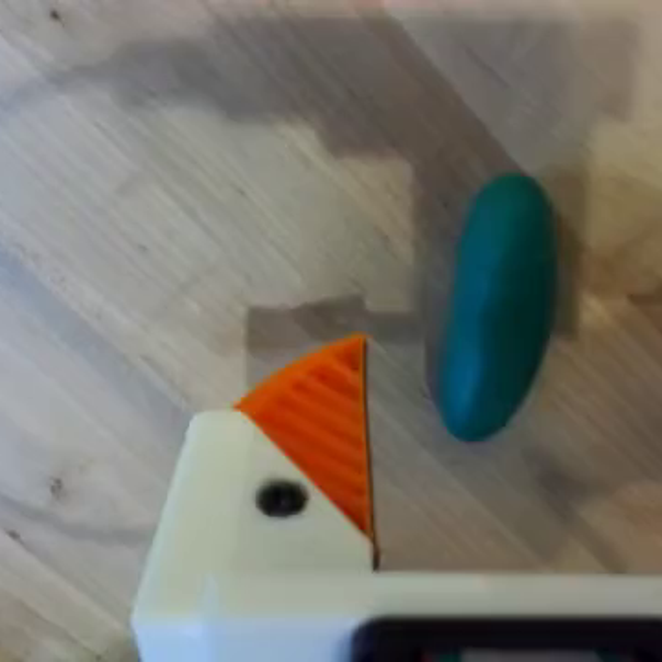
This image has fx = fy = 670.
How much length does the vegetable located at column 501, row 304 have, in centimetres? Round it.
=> It's 9 centimetres long.
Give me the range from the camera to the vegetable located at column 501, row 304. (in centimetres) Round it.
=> It's about 20 centimetres away.
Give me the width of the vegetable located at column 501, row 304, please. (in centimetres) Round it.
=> 3 centimetres or so.
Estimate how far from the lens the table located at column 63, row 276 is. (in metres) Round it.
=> Its depth is about 0.22 metres.
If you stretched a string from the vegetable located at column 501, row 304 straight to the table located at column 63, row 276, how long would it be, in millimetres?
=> Roughly 145 millimetres in a straight line.
